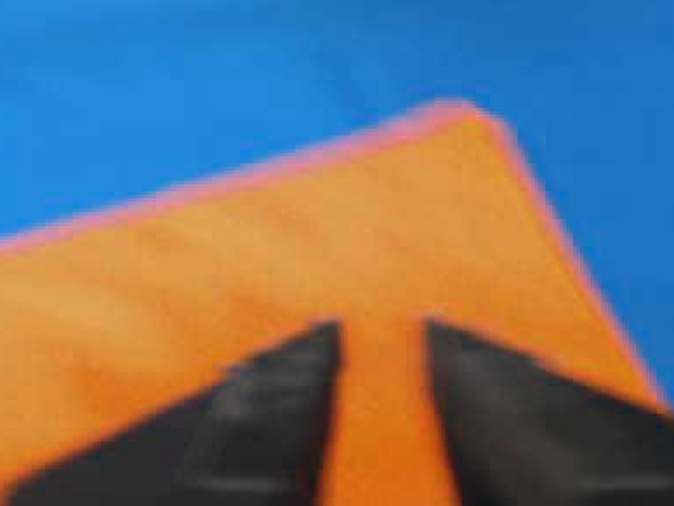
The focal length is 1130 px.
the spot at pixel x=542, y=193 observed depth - 45.8 centimeters
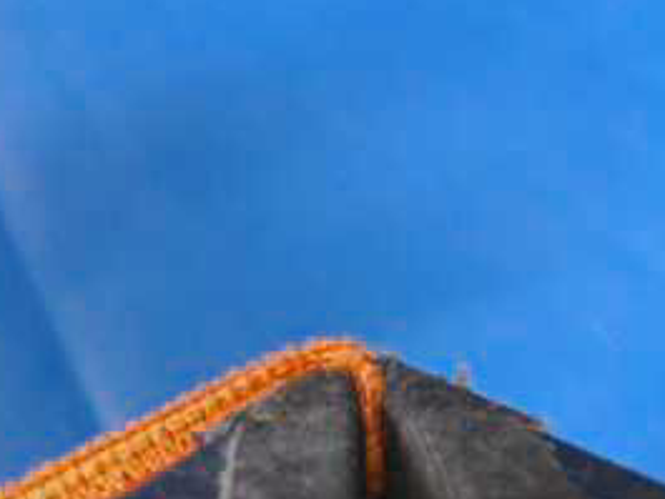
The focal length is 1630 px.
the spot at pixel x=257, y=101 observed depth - 29.1 centimeters
